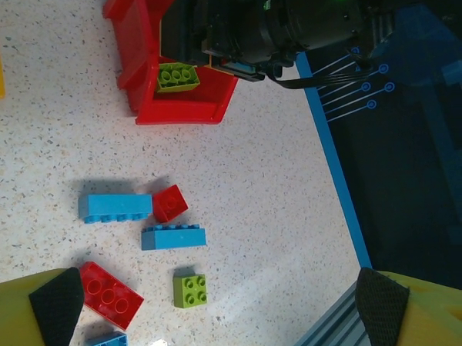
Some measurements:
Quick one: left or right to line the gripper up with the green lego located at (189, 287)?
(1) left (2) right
1
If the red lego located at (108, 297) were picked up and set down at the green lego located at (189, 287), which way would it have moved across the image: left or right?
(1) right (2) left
1
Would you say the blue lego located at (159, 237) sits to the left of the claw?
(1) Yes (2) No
1
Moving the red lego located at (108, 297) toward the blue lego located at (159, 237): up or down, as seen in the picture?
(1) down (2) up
2
